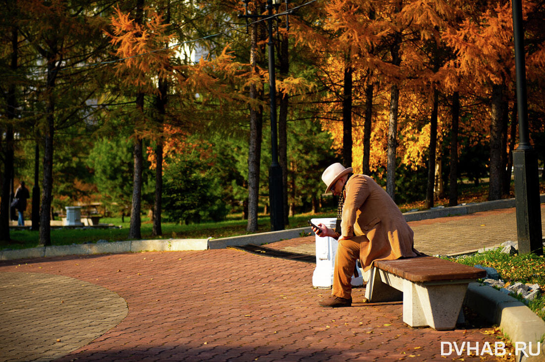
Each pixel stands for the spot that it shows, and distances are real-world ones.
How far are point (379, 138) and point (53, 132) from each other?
16.2 metres

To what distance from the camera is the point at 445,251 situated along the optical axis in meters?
9.65

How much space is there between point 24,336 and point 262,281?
3.55 meters

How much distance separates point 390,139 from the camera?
15.9 metres

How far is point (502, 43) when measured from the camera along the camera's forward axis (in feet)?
48.6

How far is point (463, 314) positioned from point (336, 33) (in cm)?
1334

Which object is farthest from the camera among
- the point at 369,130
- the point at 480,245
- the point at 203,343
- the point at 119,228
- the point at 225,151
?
the point at 225,151

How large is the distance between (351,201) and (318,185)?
2719 cm

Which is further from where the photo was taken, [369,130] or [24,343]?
[369,130]

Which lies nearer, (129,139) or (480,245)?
(480,245)

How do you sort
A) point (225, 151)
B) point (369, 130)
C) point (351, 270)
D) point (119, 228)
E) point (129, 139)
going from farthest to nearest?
point (225, 151)
point (119, 228)
point (369, 130)
point (129, 139)
point (351, 270)

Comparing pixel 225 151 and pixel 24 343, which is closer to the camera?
pixel 24 343

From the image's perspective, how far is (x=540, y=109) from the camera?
21.8m

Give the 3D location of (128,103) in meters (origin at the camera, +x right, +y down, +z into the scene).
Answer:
(-4.27, -2.32, 16.53)

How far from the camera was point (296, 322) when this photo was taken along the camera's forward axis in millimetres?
5879

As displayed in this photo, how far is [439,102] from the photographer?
827 inches

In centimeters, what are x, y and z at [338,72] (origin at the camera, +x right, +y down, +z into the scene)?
(241, -396, 2028)

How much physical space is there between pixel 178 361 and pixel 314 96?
13.9 metres

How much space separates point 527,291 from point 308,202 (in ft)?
109

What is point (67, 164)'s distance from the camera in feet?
120

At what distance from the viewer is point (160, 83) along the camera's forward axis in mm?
15672

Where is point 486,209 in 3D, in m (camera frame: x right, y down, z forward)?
(6.08, 0.81, 15.84)

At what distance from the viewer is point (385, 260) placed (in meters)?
5.88
